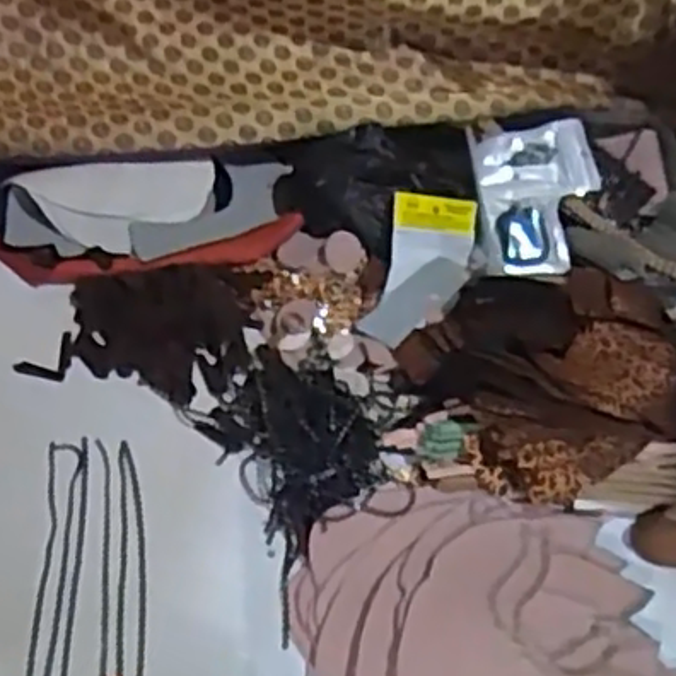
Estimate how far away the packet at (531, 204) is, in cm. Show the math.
Edges: (552, 120), (552, 276)
Physical span ≈ 13.8 cm
Span in pixels = 276 - 120 = 156 px
Focal length ≈ 990 px
Distance = focal length · physical span / span in pixels = 990 · 13.8 / 156 = 87.6 cm
